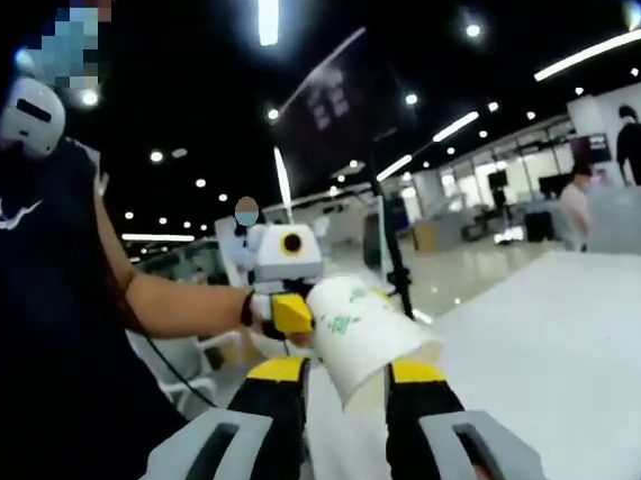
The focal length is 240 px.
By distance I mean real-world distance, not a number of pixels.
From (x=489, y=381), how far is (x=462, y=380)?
57 mm

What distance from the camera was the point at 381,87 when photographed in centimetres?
47.9

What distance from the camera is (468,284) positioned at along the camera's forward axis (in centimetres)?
289.7

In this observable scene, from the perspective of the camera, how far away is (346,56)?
1.697ft

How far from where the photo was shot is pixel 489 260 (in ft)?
11.35

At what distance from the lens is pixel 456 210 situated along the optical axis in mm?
5194

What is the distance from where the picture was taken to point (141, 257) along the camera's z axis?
5562 mm

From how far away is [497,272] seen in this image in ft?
9.38

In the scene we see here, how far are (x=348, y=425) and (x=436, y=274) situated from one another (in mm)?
4021

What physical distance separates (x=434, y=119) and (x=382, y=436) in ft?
16.09

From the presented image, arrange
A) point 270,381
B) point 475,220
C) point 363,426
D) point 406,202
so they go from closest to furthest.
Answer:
point 270,381 < point 363,426 < point 475,220 < point 406,202

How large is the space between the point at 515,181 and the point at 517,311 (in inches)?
230.47

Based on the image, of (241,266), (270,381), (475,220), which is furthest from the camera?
(475,220)

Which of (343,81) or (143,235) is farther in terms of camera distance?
(143,235)

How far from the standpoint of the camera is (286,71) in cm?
205.5

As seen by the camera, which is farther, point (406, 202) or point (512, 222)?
point (406, 202)

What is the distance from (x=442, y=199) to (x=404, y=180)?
114.1cm

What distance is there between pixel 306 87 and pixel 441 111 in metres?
4.05

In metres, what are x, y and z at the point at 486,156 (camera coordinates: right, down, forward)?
(4.082, -2.185, 4.672)

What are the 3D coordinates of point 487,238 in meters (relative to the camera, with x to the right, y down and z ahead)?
(3.981, -0.082, 4.720)

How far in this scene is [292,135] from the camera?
32.31 inches

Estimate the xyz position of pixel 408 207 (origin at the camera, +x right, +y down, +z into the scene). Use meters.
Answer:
(2.286, -0.874, 5.898)

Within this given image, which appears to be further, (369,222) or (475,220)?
(475,220)
